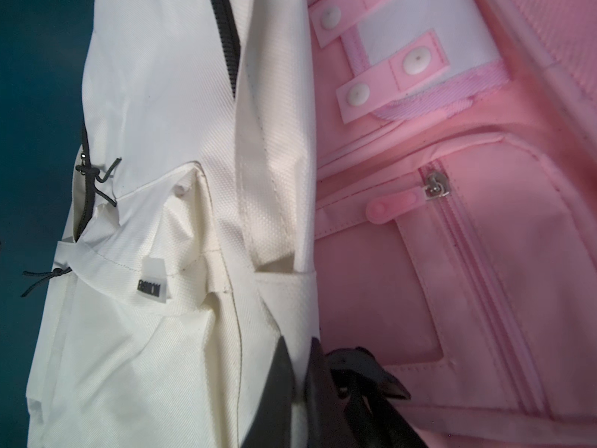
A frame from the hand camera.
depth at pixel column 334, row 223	5.8 in
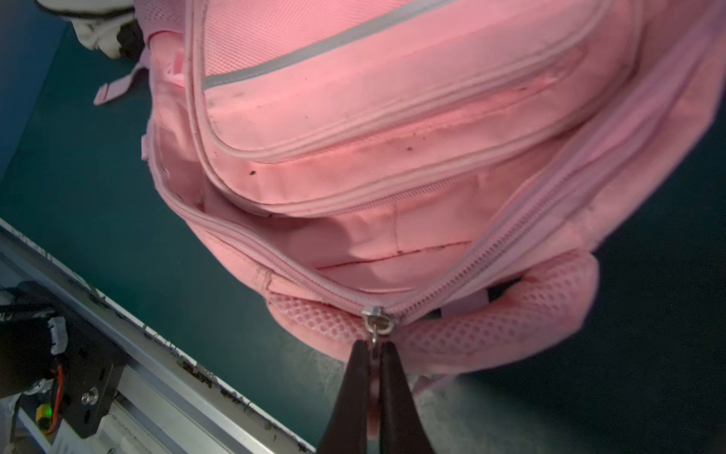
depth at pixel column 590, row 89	3.9 in
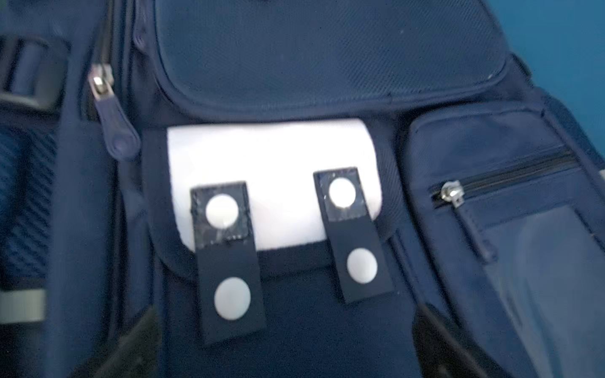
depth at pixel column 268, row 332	5.2 in
